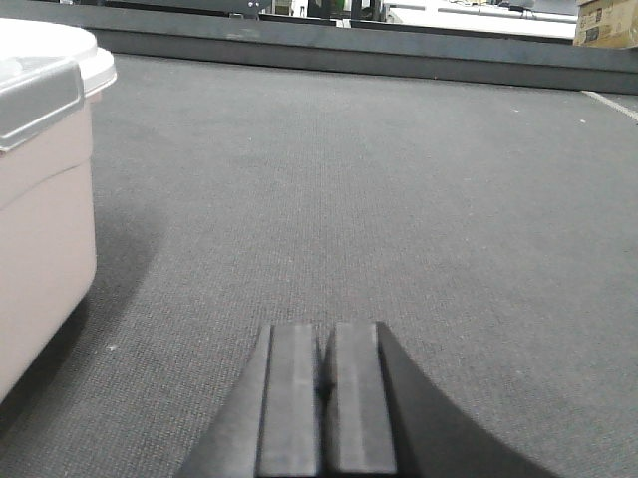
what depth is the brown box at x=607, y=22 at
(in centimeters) Approx. 99.1 cm.
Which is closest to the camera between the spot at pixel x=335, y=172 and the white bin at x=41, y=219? The white bin at x=41, y=219.
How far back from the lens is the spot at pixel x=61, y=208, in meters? Approx. 0.251 m.
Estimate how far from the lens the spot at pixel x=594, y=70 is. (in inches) Approx. 37.0 in.
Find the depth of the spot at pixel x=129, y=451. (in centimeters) Approx. 22.2 cm.
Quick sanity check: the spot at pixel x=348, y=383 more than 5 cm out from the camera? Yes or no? Yes.
